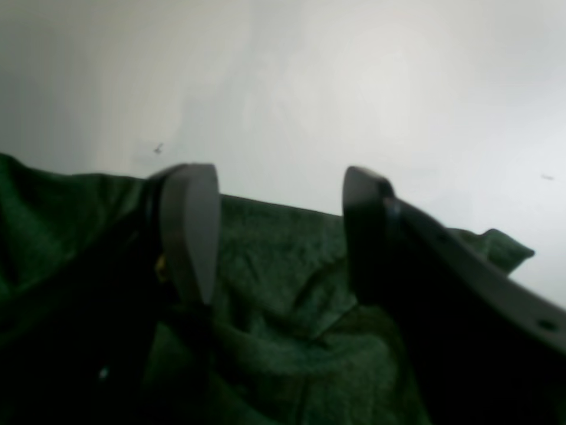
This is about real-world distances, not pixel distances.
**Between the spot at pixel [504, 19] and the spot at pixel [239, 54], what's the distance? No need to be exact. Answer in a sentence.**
My estimate is 17 centimeters.

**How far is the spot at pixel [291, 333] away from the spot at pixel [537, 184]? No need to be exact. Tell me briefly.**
Around 16 centimeters.

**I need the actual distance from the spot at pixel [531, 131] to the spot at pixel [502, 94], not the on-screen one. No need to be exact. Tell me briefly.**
approx 3 centimeters

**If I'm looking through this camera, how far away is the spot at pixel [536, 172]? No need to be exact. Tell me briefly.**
Looks like 18 centimeters.

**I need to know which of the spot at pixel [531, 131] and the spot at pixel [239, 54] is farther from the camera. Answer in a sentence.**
I think the spot at pixel [239, 54].

